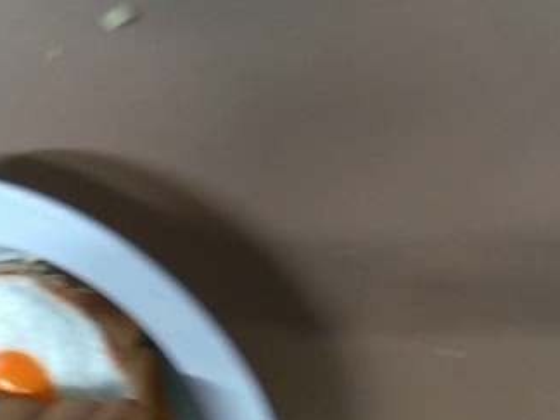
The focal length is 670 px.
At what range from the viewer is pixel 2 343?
0.834ft

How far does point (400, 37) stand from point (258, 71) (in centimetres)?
4.5

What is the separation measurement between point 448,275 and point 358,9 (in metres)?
0.089

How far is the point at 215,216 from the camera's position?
240mm

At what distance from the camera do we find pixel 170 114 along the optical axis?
0.228m

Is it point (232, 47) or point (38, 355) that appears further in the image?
point (38, 355)

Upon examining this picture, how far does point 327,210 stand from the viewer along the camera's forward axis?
0.224 m

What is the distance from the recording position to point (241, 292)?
0.825 feet

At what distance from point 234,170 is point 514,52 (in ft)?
0.316

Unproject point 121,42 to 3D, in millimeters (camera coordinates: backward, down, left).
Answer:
(-223, -55, 52)

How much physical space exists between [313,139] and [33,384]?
0.142 metres

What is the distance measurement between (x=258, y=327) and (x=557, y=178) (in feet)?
0.399

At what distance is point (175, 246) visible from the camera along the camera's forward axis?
25.2 cm

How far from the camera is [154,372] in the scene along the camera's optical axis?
0.842ft

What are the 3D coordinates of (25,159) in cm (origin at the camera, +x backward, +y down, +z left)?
(-25.8, -1.9, 9.7)

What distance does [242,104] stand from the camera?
0.217 metres

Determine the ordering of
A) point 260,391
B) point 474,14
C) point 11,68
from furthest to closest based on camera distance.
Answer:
point 260,391 → point 11,68 → point 474,14

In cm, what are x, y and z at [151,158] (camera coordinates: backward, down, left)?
(-23.9, -1.8, 4.5)

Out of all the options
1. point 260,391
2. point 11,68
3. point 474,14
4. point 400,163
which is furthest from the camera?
point 260,391

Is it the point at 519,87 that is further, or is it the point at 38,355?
the point at 38,355

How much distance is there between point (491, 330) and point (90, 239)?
13.7 centimetres

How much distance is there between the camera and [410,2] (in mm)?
187

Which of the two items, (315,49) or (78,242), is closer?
(315,49)
